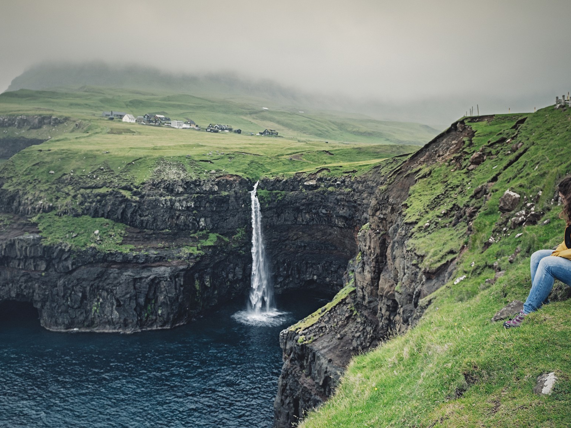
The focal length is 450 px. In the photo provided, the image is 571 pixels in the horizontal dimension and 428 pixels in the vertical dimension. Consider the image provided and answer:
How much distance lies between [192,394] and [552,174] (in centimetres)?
5440

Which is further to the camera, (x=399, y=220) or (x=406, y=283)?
(x=399, y=220)

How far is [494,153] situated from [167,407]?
1977 inches

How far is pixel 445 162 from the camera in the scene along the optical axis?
46.2m

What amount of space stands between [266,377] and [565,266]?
195 ft

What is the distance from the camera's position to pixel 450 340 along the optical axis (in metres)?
14.8

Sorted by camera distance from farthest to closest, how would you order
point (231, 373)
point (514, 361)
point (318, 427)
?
1. point (231, 373)
2. point (318, 427)
3. point (514, 361)

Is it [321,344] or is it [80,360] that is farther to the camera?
[80,360]

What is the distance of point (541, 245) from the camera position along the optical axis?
18662mm

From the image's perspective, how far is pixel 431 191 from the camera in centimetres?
4145

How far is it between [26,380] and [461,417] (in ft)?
245

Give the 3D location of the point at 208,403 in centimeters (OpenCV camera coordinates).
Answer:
(-1038, 2541, 5972)

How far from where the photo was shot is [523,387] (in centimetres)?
1050

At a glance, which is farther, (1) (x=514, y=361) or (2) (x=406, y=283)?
(2) (x=406, y=283)

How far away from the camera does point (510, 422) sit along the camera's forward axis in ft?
31.3

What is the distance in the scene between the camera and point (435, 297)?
23.9 m

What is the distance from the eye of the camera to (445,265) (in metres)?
27.8

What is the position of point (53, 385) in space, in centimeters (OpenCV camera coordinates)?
(-3493, 2575, 6624)

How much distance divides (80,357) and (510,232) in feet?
244

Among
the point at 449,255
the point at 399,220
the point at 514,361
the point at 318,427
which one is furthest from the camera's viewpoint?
the point at 399,220

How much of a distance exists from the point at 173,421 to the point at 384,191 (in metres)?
38.6

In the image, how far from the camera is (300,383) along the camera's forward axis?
43.9 m

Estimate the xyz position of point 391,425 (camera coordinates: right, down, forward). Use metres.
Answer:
(2.94, 5.87, 12.52)
